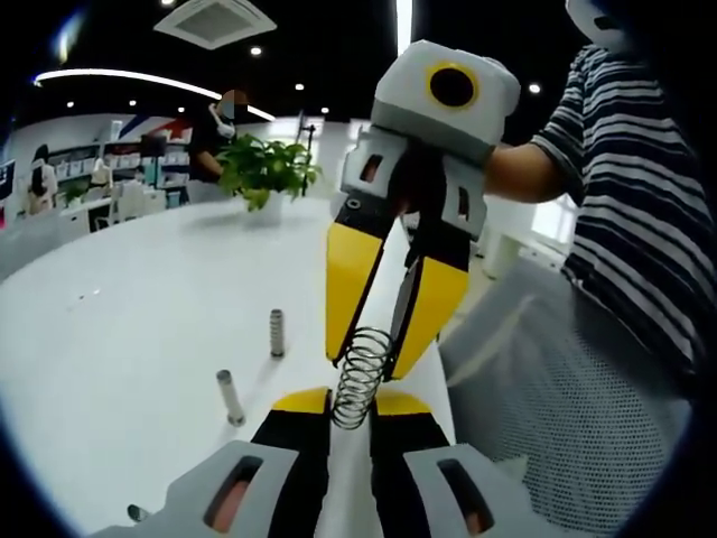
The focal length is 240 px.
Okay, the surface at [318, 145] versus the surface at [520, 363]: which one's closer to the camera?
The surface at [520, 363]
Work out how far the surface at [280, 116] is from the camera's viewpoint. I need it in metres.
4.040 m
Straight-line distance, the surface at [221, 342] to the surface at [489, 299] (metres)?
0.329 m
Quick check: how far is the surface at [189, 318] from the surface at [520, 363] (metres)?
0.412 m
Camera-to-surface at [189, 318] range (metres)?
0.261 m
